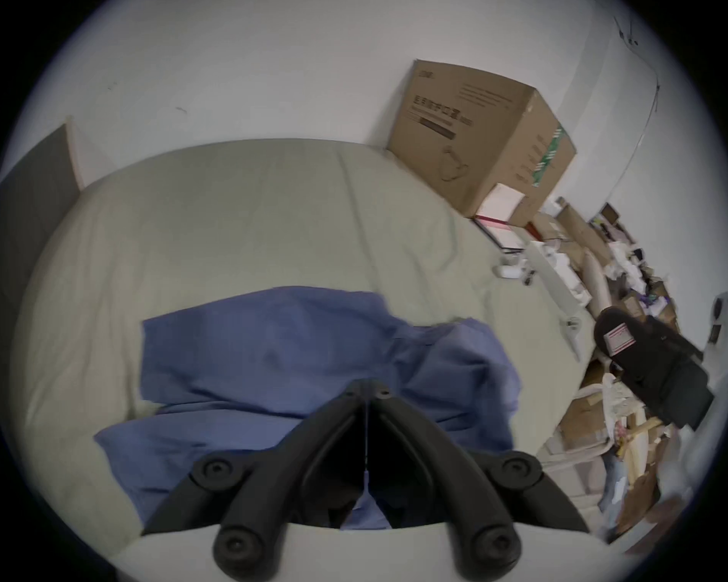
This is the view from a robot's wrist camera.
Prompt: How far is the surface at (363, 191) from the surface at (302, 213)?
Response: 20.2 centimeters

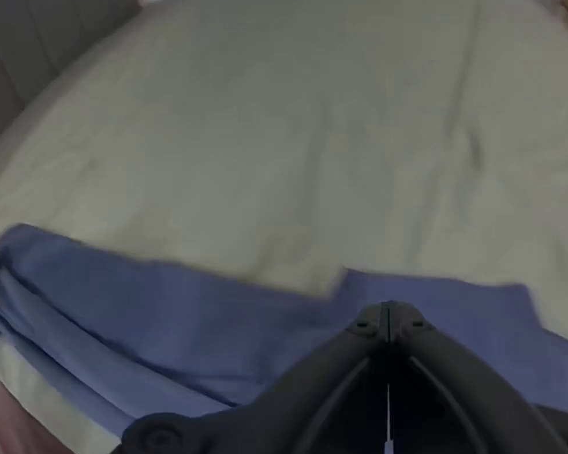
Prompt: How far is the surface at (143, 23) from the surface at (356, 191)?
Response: 94.2 centimeters

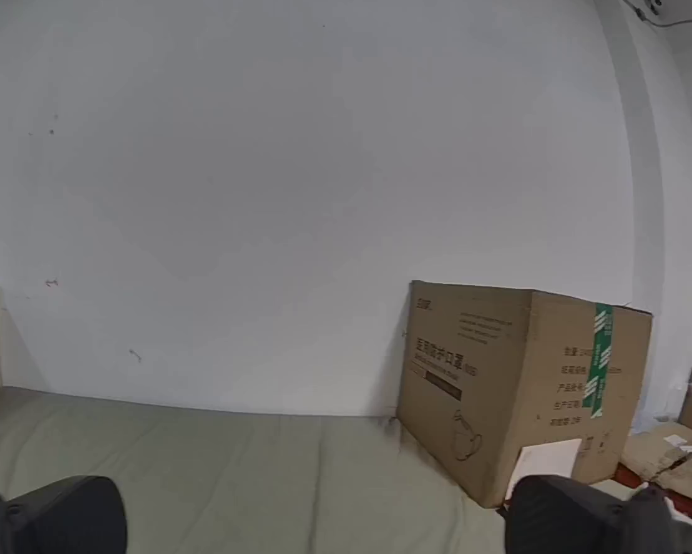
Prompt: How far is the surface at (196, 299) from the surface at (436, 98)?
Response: 114.9 centimeters

